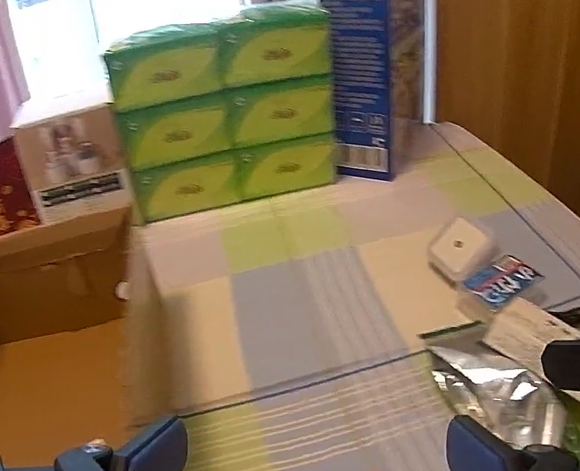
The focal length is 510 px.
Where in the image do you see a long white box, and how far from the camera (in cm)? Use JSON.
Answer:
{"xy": [528, 322], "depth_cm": 37.0}

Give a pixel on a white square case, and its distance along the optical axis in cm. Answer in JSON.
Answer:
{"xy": [459, 250], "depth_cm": 49.8}

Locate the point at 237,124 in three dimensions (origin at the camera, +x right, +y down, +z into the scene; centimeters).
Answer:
(-6.5, -13.8, 62.0)

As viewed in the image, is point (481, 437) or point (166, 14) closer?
point (481, 437)

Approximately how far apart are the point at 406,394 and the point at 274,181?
1.185 feet

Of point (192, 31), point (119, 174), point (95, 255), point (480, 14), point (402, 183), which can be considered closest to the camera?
point (95, 255)

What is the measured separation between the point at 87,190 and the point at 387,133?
39.0 cm

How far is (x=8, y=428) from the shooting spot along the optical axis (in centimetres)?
40.1

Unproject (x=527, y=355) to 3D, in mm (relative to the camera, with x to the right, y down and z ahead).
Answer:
(178, 87, 348)

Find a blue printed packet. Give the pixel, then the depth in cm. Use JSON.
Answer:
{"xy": [504, 281], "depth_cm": 45.7}

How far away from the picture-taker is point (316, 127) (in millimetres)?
649

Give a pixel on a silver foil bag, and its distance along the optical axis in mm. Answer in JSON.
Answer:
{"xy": [494, 391], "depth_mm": 346}

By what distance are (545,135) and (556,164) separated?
0.289ft

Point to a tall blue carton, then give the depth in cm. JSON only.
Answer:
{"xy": [373, 75], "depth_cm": 62.0}

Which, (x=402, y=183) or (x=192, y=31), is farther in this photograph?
(x=402, y=183)

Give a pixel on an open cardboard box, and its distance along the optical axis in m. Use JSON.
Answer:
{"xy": [5, 343], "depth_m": 0.494}

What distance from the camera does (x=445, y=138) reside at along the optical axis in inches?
31.58

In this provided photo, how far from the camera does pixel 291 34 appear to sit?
56.9 centimetres

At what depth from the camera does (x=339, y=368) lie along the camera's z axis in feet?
1.428

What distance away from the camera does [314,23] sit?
22.34 inches

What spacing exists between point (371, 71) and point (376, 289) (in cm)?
28.2

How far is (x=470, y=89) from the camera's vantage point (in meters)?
0.836

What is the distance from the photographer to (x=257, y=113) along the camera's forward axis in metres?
0.619
